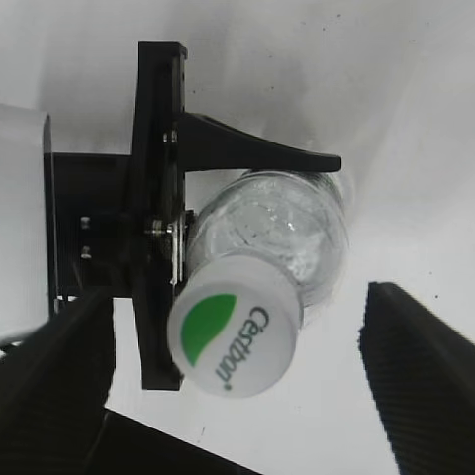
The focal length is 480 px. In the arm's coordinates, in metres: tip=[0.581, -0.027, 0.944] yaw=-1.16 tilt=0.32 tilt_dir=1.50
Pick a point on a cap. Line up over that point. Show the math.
Cap: pixel (235, 336)
Going straight down, the gripper lands at: (240, 321)
Offset right in the image ≈ 0.002 m
Offset up in the image ≈ 0.001 m
Image right, in the arm's axes = (cos(yaw), sin(yaw)) = (cos(-1.16), sin(-1.16)) = (0.399, -0.917)
Image up, in the arm's axes = (-sin(yaw), cos(yaw)) = (0.917, 0.399)
Move = offset right × image right + offset up × image up = 0.002 × (0.399, -0.917) + 0.001 × (0.917, 0.399) = (0.002, -0.001) m
Target = tip + move = (0.581, -0.027) + (0.002, -0.001) = (0.583, -0.028) m
Distance to move = √(0.002² + (-0.001)²) = 0.002 m
Already lined up (within 0.02 m)? 0.002 < 0.02, so yes
